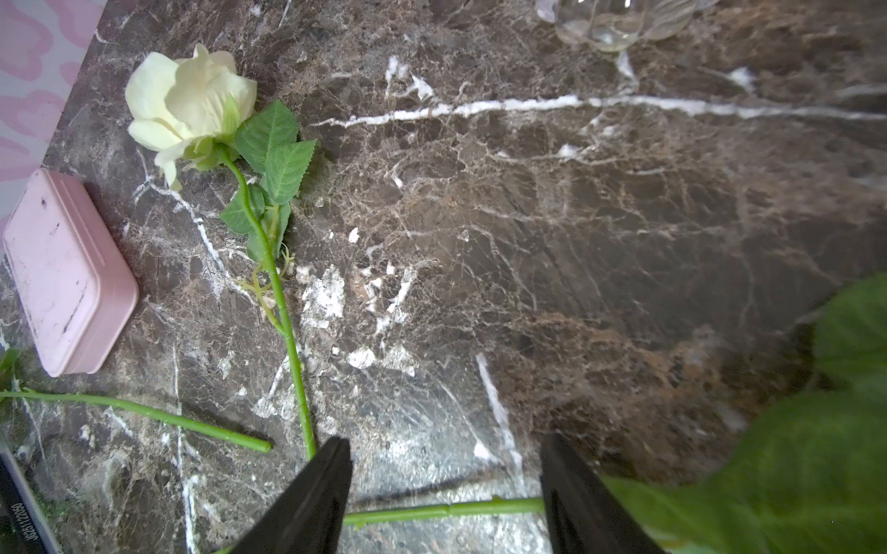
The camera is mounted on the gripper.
To line the hand up with the cream rose at (189, 99), how far left or right, and how far up or down? I need it in centimetres. Answer: left: 16.1 cm; up: 9.5 cm
is the gripper right of the green stem at (260, 445)
Yes or no? Answer: yes
Lateral offset direction of the pink tray at (75, 281) relative to the TCP: left or right? Answer: left
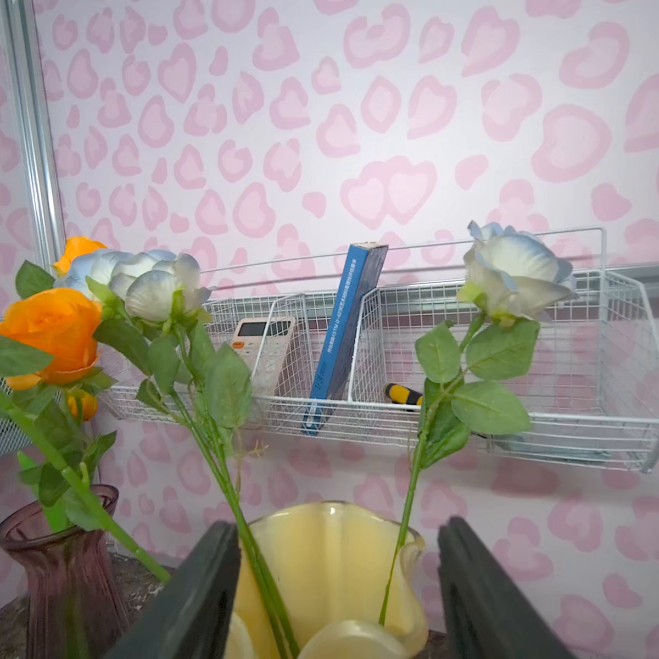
To line the hand up with the yellow vase at (327, 545), how far left or right, and how far up or down? I need it in centimetres. Answer: left: 0.5 cm; down: 18.6 cm
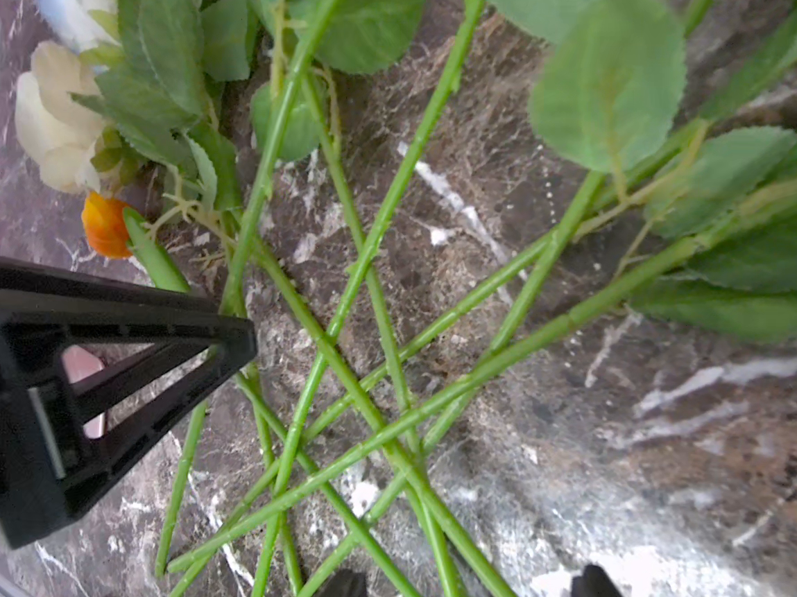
To line the hand up with the small orange tulip at (103, 211), how far left or right, and how far up or down? I need it in centimetres. Answer: left: 22.1 cm; up: 2.1 cm
